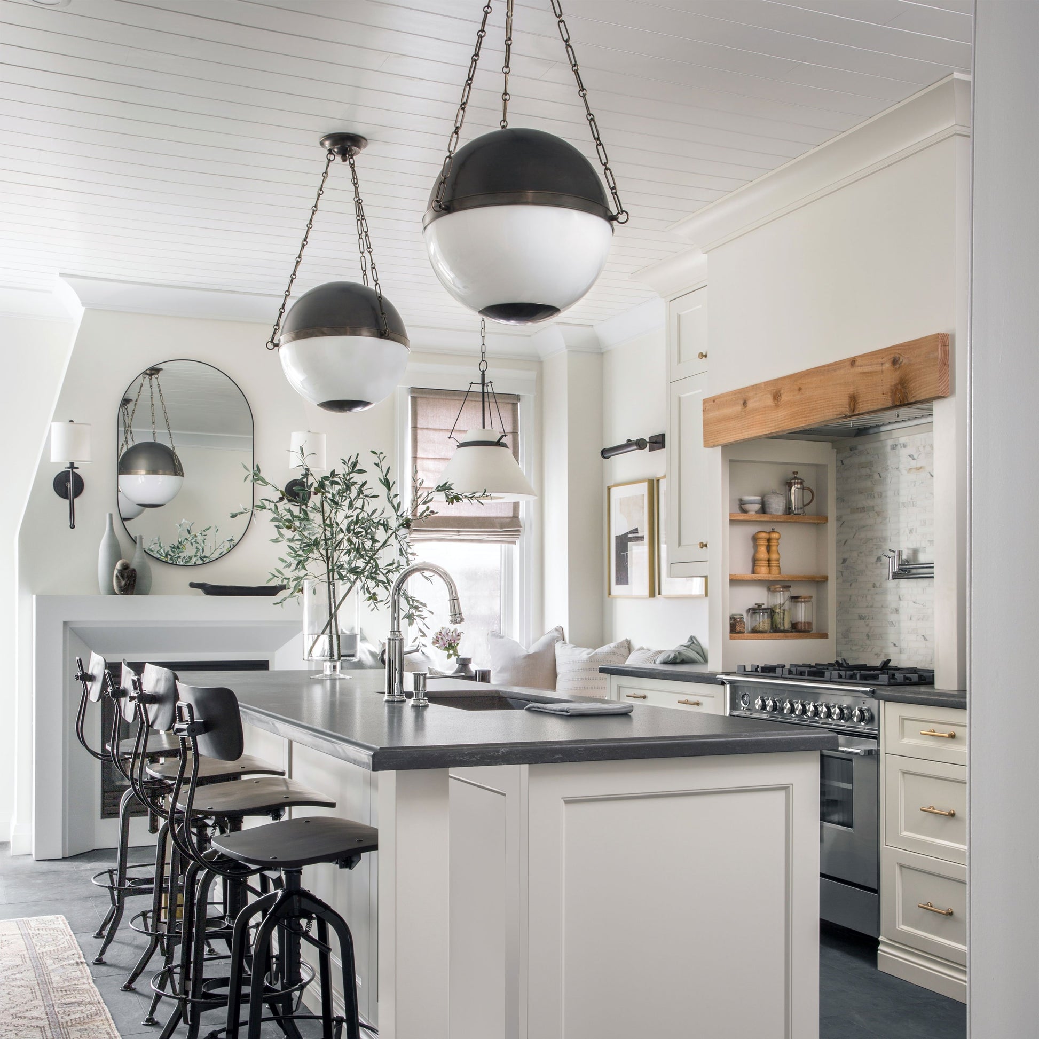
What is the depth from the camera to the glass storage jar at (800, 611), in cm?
457.0
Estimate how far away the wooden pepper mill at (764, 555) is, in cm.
451.6
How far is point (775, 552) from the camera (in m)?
4.520
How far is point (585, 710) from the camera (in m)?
2.434
